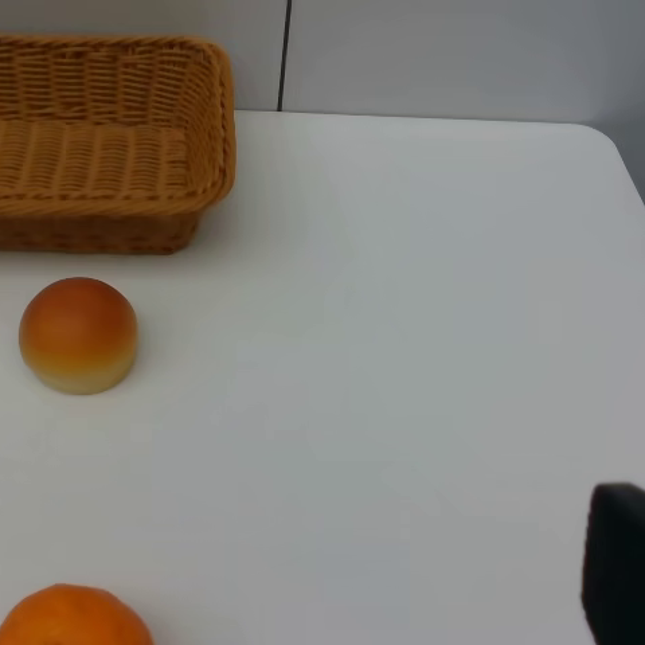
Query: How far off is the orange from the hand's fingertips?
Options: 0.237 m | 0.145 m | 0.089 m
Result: 0.237 m
